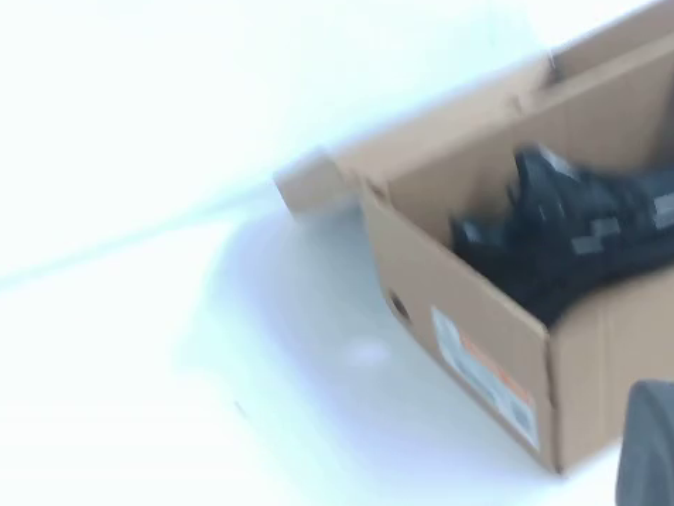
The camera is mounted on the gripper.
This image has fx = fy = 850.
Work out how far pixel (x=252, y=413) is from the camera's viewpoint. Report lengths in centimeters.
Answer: approx. 60.0 cm
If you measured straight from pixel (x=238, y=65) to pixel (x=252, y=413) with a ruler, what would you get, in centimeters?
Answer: approx. 33.6 cm
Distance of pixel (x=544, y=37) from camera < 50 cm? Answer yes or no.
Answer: no
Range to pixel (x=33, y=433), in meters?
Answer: approx. 0.627 m
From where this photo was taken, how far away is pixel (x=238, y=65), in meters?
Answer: approx. 0.781 m
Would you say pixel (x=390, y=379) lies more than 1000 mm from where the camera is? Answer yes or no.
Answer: no
